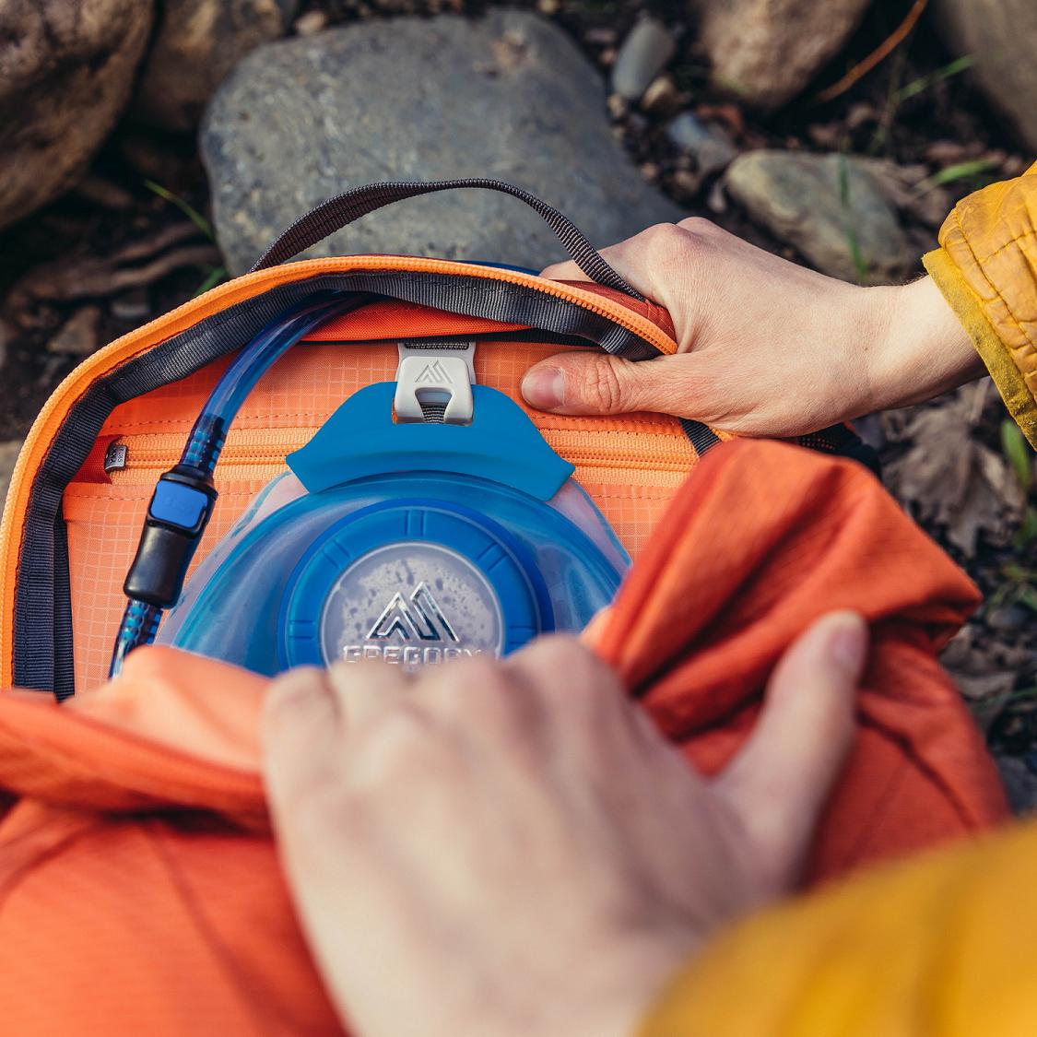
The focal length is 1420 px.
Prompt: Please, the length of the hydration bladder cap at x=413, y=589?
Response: 9.0 centimetres.

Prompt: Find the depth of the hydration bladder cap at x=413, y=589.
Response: 49.7 centimetres.

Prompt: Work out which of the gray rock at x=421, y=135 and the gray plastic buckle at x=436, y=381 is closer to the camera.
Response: The gray plastic buckle.

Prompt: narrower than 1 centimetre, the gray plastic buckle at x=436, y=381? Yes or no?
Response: No.

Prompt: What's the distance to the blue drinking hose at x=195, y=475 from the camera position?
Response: 50.2 centimetres.

